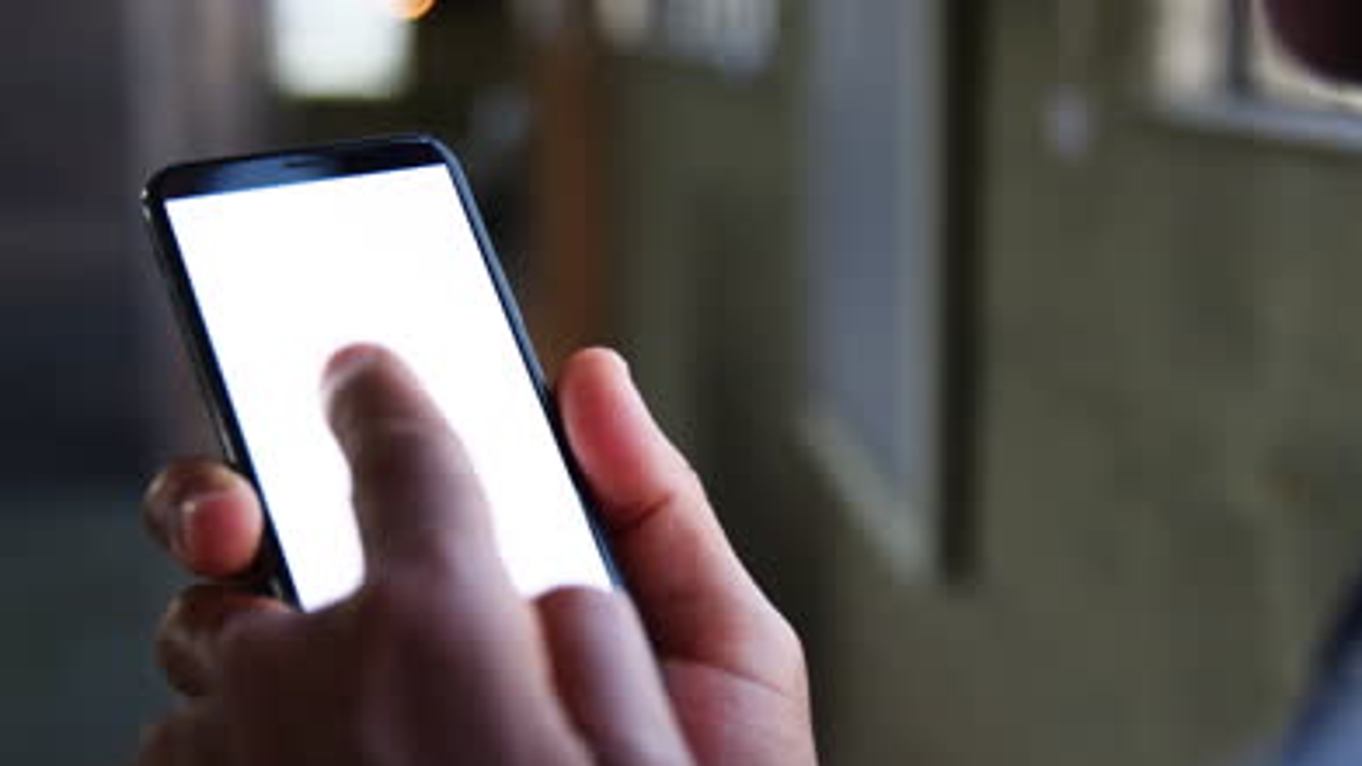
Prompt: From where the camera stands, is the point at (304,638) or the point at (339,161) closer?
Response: the point at (304,638)

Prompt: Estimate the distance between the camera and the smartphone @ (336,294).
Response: 0.796 m

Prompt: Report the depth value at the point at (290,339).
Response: 0.788 m

